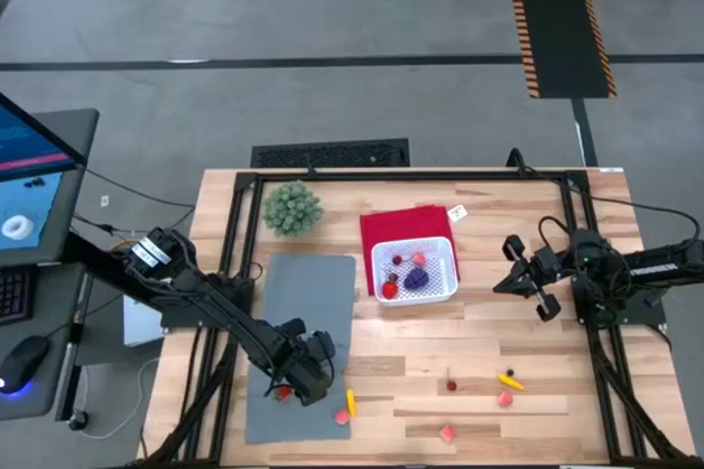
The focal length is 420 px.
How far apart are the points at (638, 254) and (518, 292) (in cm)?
24.2
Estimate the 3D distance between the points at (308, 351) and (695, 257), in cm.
75.2
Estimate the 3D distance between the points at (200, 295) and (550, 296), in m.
0.635
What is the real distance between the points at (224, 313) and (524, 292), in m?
0.580
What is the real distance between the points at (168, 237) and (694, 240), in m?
0.904
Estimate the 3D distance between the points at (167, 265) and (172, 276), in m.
0.055
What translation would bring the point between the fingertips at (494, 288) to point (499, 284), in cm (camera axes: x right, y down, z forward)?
1.0, -0.8, -0.2
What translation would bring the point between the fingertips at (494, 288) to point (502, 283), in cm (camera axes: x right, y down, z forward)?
1.6, -1.1, -0.1
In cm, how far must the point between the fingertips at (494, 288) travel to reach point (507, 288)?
2.6
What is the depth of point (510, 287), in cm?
85.0
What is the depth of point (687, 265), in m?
0.731
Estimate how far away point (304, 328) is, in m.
0.927
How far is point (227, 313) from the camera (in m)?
0.690
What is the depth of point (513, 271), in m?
0.864
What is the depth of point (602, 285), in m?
0.867
